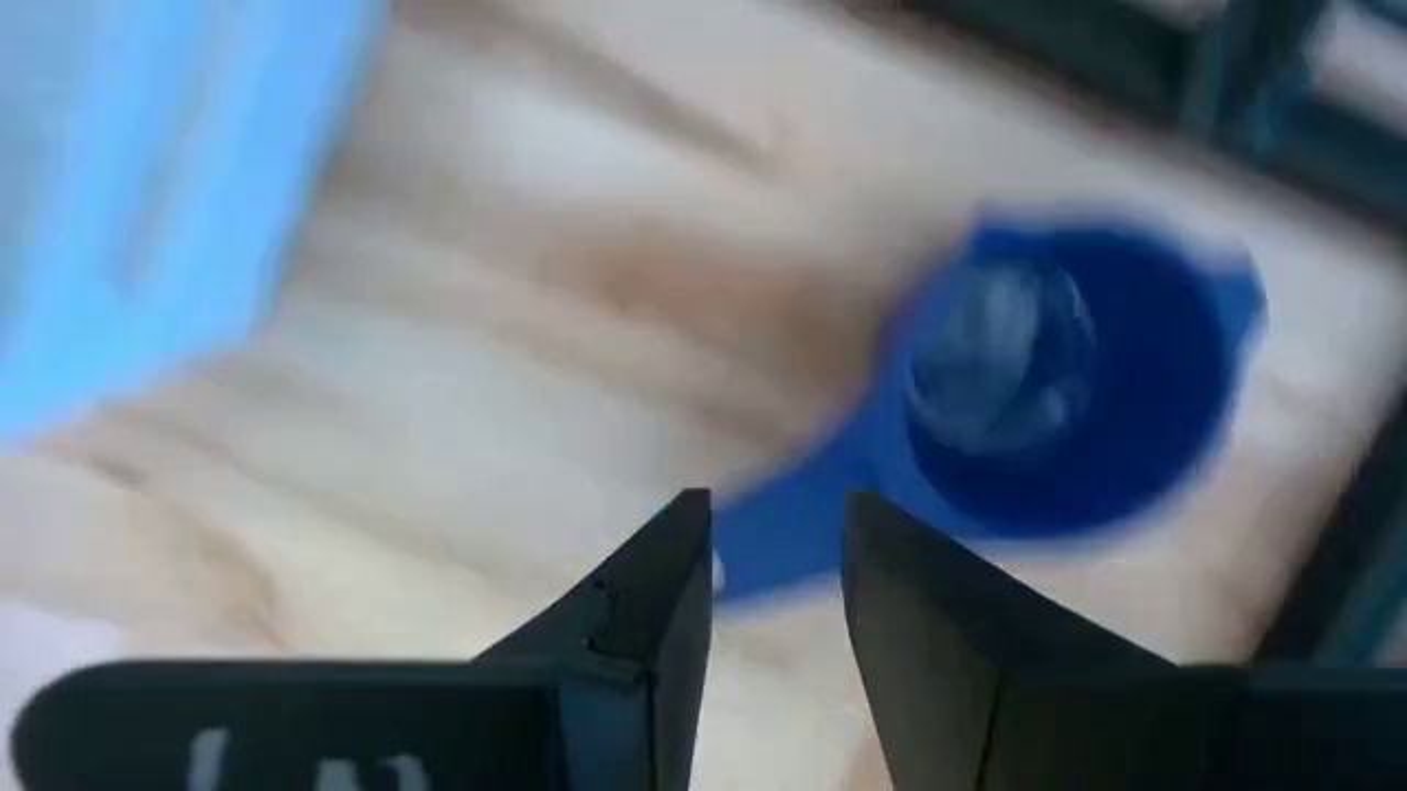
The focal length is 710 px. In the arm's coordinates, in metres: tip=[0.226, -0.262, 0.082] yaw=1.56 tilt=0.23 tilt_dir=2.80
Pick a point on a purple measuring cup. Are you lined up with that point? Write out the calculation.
Purple measuring cup: at (1051, 376)
Spot straight below the gripper: (725, 422)
Gap right in the image: about 0.085 m
Gap up in the image: about 0.014 m
Image right, in the arm's axes = (cos(yaw), sin(yaw)) = (cos(1.56), sin(1.56)) = (0.011, 1.000)
Image up, in the arm's axes = (-sin(yaw), cos(yaw)) = (-1.000, 0.011)
Move = gap right * image right + gap up * image up = 0.085 * (0.011, 1.000) + 0.014 * (-1.000, 0.011) = (-0.013, 0.085) m
Goal = tip + move = (0.226, -0.262) + (-0.013, 0.085) = (0.213, -0.177) m
Distance to move = sqrt((-0.013)^2 + 0.085^2) = 0.086 m
Lined up (within 0.02 m)? 0.086 >= 0.02, so no
